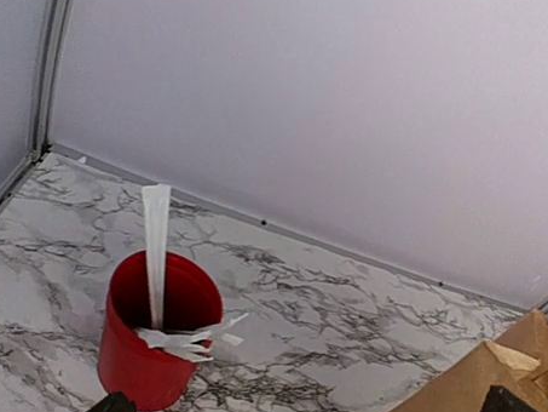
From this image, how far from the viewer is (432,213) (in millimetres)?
721

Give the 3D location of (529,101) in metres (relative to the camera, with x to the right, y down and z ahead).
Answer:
(0.423, -0.176, 0.573)

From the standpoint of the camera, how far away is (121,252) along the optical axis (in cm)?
54.6

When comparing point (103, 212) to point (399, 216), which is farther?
point (399, 216)

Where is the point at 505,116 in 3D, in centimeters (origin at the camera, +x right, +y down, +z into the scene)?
(38.4, -14.9, 59.5)

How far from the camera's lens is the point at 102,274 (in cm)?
50.5

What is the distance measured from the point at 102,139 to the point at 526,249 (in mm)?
877

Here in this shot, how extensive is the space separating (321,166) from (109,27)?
1.339 ft

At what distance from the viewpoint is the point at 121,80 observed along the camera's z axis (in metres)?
0.596

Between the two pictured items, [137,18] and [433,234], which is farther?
[433,234]

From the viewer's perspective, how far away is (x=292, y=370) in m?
0.514

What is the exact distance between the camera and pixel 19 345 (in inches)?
15.08

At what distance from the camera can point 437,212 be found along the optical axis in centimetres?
72.1

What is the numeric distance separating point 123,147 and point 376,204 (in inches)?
17.94

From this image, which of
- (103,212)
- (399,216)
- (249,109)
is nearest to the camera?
(103,212)

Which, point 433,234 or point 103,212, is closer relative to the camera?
point 103,212

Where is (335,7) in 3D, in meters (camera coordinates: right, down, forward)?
(0.083, -0.275, 0.519)

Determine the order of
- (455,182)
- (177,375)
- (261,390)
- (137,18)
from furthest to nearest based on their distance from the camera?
1. (455,182)
2. (137,18)
3. (261,390)
4. (177,375)

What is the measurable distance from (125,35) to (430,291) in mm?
719

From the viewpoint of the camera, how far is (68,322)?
1.420ft

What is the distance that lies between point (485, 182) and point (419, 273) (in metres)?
0.250

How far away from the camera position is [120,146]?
667 millimetres

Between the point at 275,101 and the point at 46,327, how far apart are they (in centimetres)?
44.7
